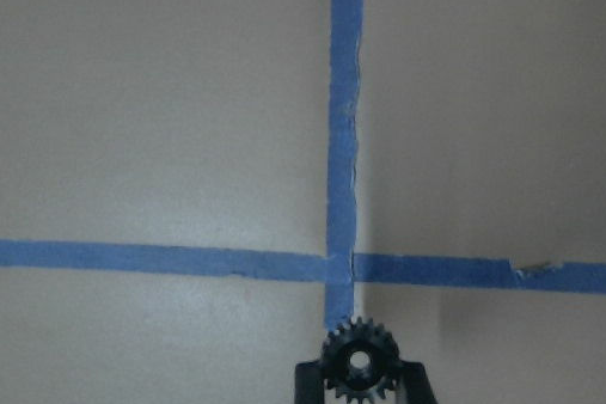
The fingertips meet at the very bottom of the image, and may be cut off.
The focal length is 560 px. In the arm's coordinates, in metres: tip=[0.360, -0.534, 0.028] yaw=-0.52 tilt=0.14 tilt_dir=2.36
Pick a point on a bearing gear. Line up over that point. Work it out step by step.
Bearing gear: at (355, 366)
Going straight down, the gripper lands at: (358, 397)
Gap right in the image ~ 0.000 m
Gap up in the image ~ 0.010 m
Image right, in the arm's axes = (cos(yaw), sin(yaw)) = (cos(-0.52), sin(-0.52)) = (0.868, -0.497)
Image up, in the arm's axes = (-sin(yaw), cos(yaw)) = (0.497, 0.868)
Move = gap right * image right + gap up * image up = 0.000 * (0.868, -0.497) + 0.010 * (0.497, 0.868) = (0.005, 0.009) m
Goal = tip + move = (0.360, -0.534) + (0.005, 0.009) = (0.365, -0.525) m
Distance to move = sqrt(0.005**2 + 0.009**2) = 0.010 m
Lined up already (within 0.02 m)? 0.010 < 0.02, so yes
